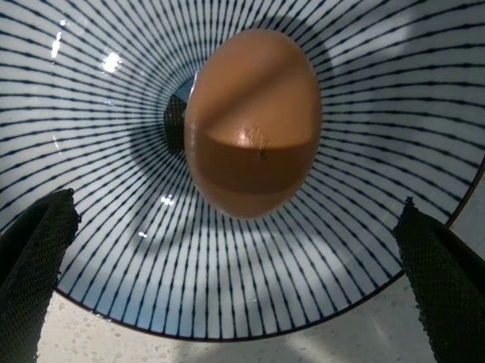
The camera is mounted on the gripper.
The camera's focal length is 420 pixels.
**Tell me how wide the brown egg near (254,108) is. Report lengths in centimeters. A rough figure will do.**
4cm

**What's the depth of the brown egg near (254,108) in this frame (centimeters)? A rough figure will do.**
11cm

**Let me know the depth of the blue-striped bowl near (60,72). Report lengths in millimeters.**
145mm

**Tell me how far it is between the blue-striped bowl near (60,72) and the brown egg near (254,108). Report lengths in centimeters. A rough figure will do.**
7cm

